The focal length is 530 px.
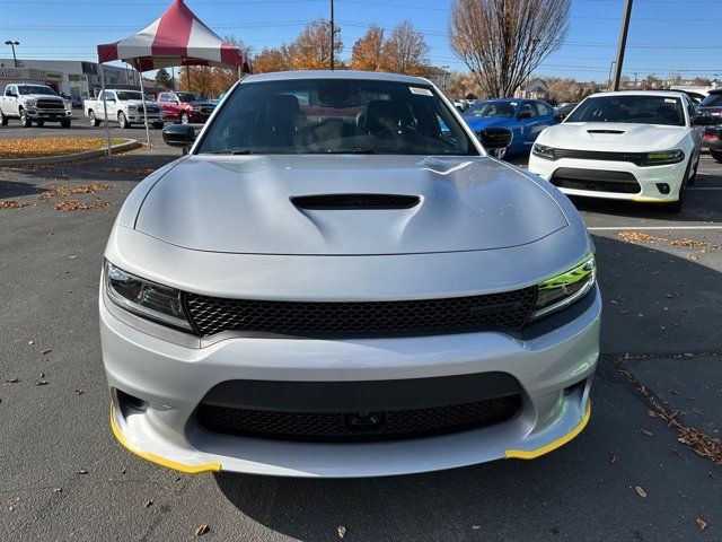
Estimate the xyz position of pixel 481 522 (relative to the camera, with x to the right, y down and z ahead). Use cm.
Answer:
(44, 92, 192)

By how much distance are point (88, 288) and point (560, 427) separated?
374cm

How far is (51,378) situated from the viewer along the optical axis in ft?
9.46

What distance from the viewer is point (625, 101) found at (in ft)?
26.7

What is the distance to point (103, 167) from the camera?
444 inches

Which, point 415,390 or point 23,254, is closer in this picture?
point 415,390

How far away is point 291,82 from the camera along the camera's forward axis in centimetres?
348

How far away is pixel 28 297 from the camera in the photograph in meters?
4.02

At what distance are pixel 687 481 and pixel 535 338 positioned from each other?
1057mm

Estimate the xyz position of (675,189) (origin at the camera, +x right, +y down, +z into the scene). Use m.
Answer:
(3.97, -1.03, 6.64)

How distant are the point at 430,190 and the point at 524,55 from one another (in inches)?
1157

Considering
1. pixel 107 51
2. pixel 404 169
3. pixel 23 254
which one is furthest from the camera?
pixel 107 51

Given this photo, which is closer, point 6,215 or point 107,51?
point 6,215

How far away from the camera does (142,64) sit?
15.5m

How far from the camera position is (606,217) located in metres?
7.04

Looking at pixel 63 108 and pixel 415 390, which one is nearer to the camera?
pixel 415 390

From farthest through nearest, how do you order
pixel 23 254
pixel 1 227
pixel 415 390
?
1. pixel 1 227
2. pixel 23 254
3. pixel 415 390

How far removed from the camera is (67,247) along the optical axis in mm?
5324

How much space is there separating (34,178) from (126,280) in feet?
31.5

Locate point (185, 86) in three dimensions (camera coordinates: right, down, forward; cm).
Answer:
(-1948, -2048, 5844)

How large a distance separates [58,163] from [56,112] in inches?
638

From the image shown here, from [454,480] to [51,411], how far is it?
196cm

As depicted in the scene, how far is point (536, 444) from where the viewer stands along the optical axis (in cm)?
179
